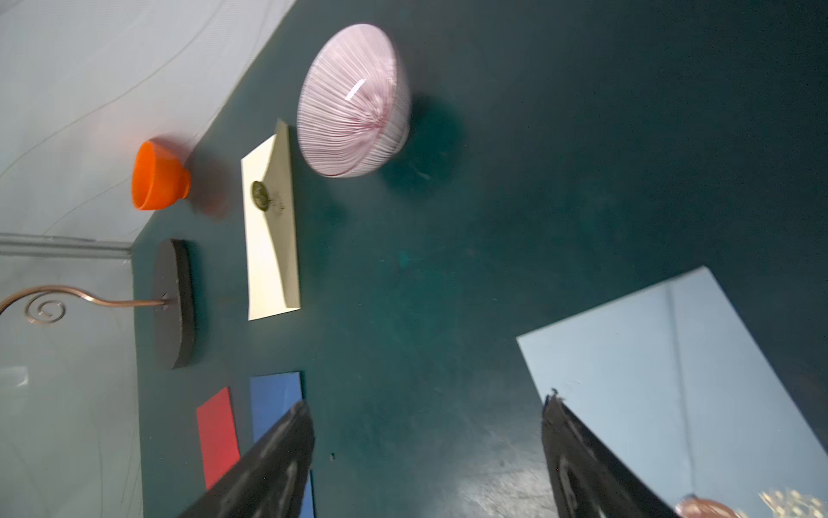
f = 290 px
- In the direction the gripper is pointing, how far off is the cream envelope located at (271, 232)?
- About 22.7 cm
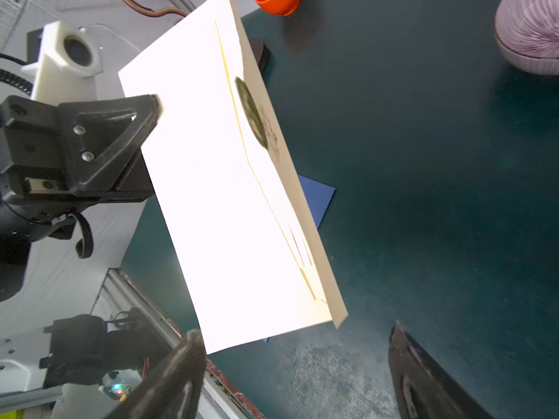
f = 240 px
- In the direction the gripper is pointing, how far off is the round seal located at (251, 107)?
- About 9.9 cm
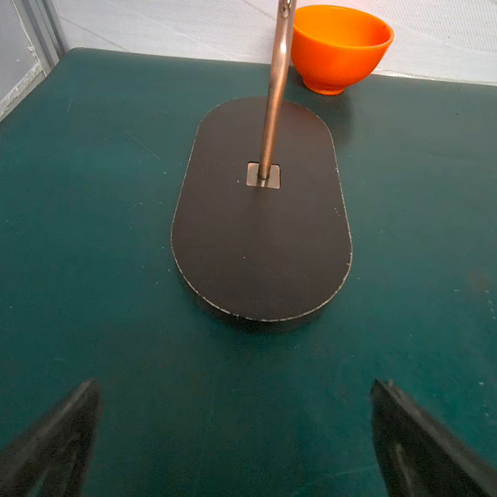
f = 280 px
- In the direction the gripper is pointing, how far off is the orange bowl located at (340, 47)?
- About 25.2 cm
